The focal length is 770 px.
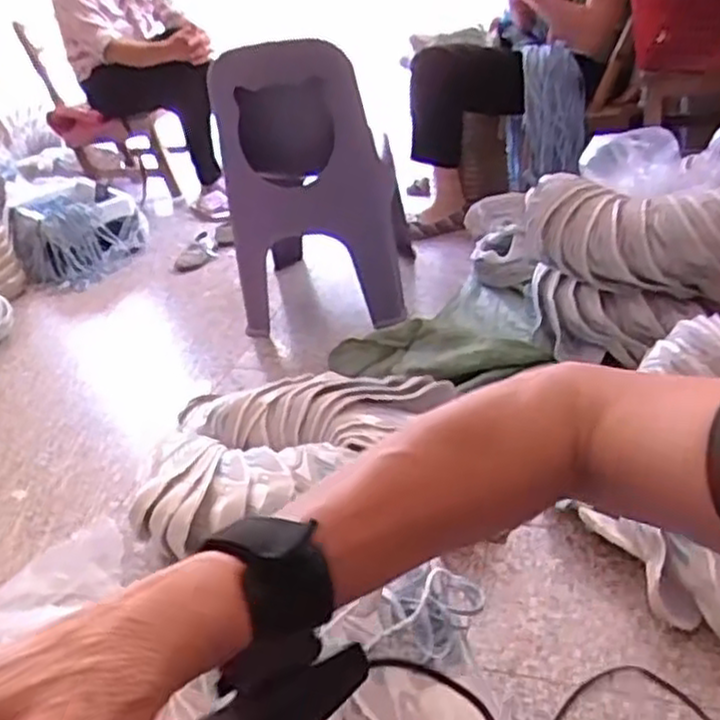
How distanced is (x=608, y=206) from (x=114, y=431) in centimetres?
95.9

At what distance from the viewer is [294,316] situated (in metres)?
1.763

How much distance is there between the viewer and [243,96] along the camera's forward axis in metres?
1.338

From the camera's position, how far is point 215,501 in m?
1.018

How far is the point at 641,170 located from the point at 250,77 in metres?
0.698

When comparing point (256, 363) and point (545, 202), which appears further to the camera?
point (256, 363)

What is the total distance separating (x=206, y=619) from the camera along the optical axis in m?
0.267

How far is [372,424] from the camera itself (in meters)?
1.112

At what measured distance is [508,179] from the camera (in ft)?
7.143

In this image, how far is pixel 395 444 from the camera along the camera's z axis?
335 millimetres

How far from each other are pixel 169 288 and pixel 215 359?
387 mm

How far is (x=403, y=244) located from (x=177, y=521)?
3.399ft

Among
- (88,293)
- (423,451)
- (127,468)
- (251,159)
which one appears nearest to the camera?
(423,451)

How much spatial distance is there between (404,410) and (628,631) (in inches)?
16.78

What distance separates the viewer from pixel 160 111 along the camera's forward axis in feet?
7.592

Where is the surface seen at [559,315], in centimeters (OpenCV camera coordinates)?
(37.1, -8.3, 142.4)

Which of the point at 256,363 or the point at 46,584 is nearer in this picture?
the point at 46,584

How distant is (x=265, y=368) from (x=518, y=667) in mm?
841

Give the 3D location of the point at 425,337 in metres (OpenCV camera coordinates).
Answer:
(0.119, -0.041, 1.387)

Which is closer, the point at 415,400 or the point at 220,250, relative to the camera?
the point at 415,400

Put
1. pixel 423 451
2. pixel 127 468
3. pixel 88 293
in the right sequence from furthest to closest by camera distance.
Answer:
pixel 88 293 > pixel 127 468 > pixel 423 451

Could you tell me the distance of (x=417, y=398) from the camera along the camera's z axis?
1.181 m

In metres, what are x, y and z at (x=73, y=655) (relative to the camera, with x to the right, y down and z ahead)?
(-0.091, 0.094, 0.242)
